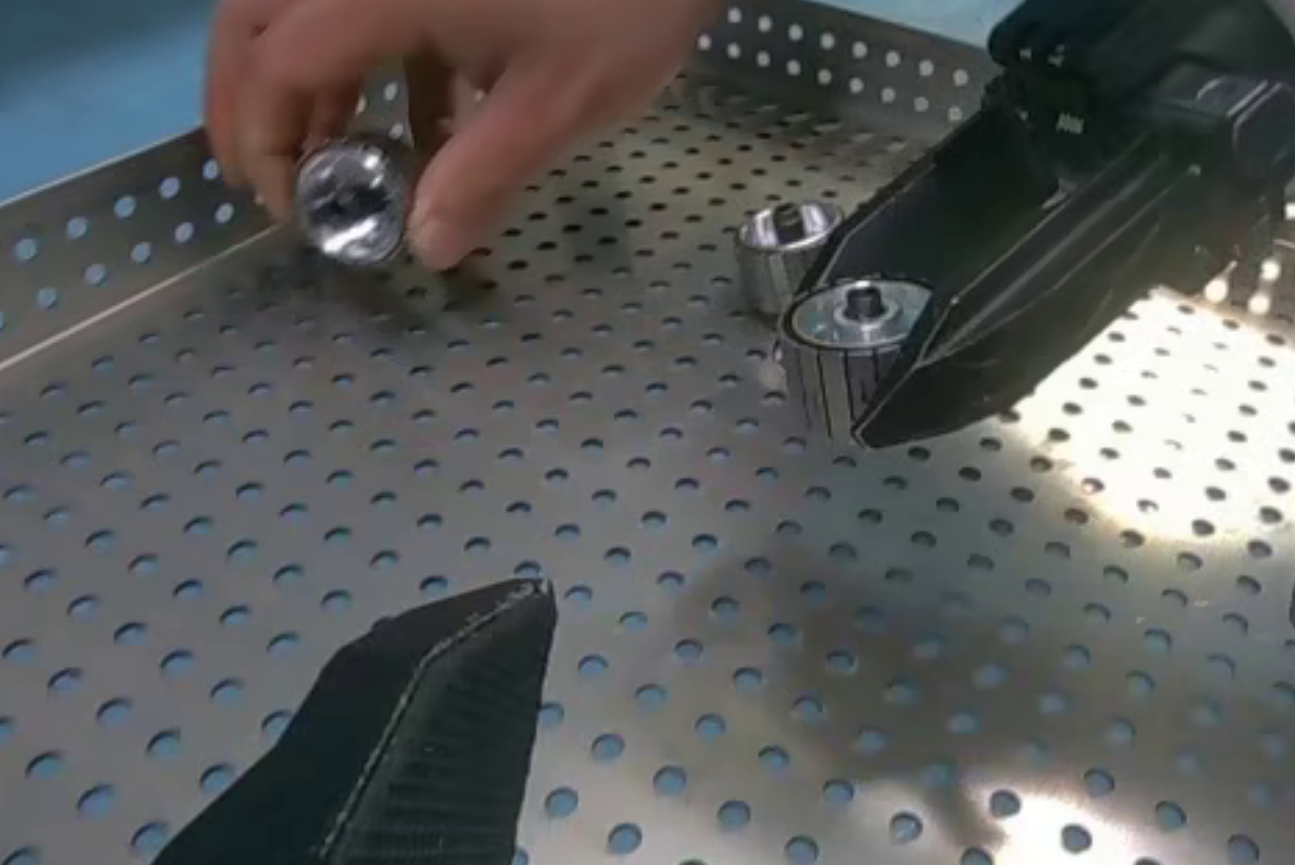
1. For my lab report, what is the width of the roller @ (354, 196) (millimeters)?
Maybe 31 mm.
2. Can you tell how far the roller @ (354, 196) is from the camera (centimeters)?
Somewhere near 30.5 cm.
